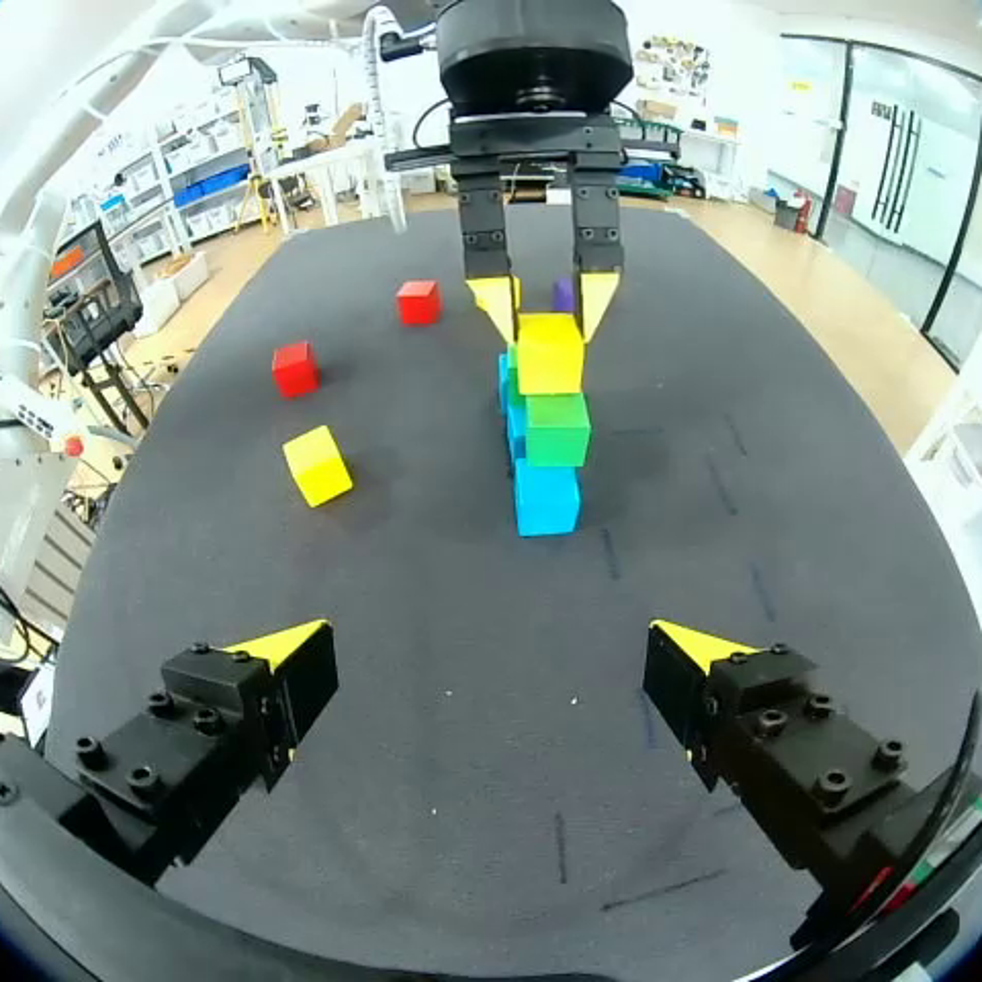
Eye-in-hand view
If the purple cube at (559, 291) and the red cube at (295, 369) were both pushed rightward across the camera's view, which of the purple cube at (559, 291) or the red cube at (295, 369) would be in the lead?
the purple cube
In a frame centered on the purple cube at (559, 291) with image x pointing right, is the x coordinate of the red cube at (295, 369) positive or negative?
negative
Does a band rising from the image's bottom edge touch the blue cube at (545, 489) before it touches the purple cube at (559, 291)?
yes
